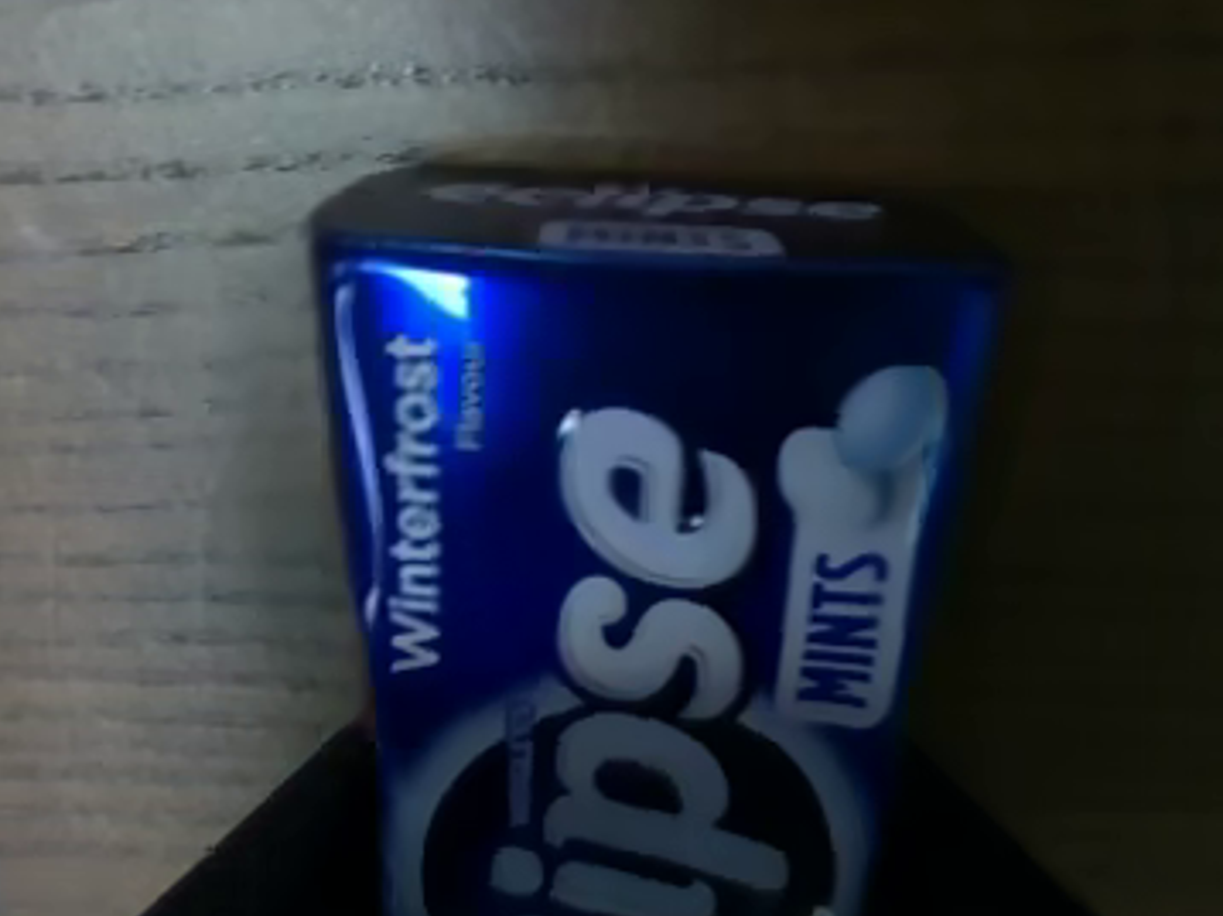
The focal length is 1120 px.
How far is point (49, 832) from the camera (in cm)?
10.0
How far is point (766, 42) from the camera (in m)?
0.08
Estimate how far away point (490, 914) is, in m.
0.06
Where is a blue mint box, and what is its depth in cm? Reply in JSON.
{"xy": [650, 647], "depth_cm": 6.5}
